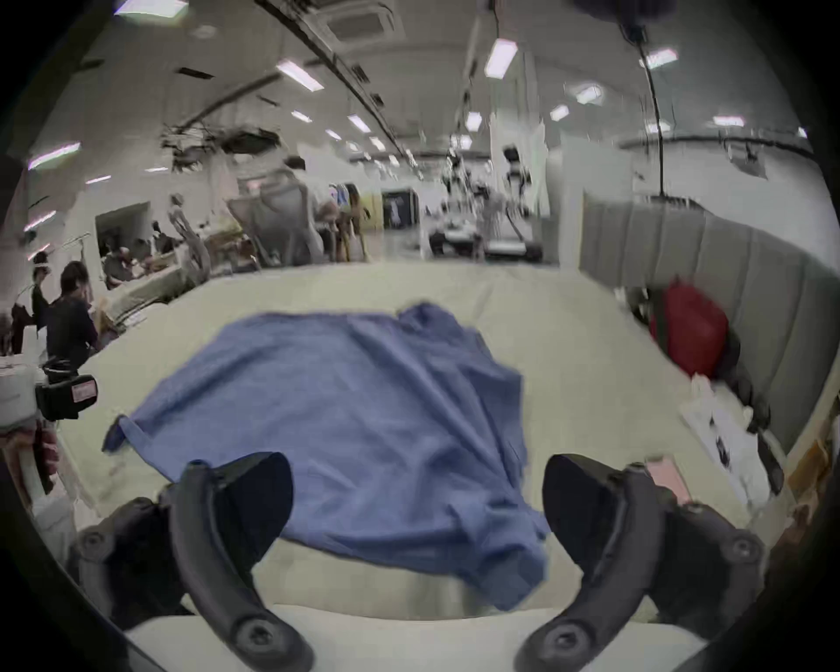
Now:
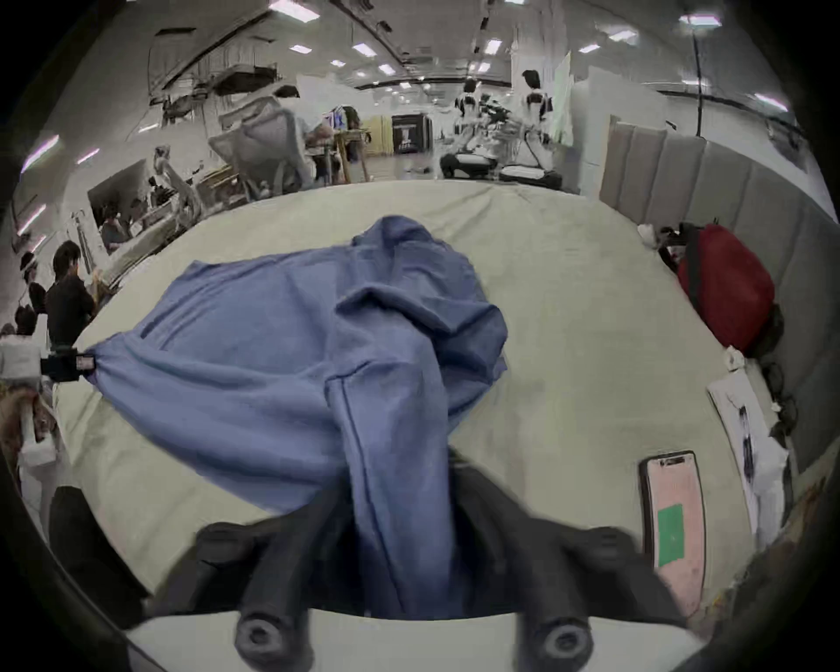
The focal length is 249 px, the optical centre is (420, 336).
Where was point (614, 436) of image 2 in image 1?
[610, 446]
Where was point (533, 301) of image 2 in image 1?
[539, 365]
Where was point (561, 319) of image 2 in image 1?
[561, 376]
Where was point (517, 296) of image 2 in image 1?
[527, 363]
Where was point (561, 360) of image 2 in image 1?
[565, 403]
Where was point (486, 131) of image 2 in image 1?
[470, 208]
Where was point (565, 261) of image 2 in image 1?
[557, 332]
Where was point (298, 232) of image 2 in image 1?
[330, 307]
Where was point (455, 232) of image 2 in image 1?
[470, 314]
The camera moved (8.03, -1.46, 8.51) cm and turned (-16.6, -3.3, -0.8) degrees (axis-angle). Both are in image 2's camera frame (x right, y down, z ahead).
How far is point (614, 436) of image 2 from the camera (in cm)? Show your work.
Same point in image 1: (610, 446)
Lens distortion: too large to triangulate
Depth by eye ≈ 15.2 cm
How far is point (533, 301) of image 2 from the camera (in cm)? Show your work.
Same point in image 1: (539, 365)
Lens distortion: too large to triangulate
Depth by eye ≈ 27.3 cm
